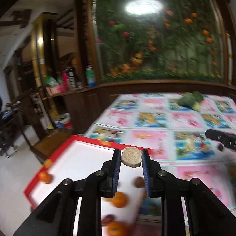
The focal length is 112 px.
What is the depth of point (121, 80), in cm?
136.3
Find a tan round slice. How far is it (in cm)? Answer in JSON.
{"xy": [131, 159], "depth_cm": 10.9}
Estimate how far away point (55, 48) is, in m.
1.395
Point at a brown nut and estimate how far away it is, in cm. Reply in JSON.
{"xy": [138, 182], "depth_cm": 19.4}
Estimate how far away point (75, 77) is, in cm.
153.6
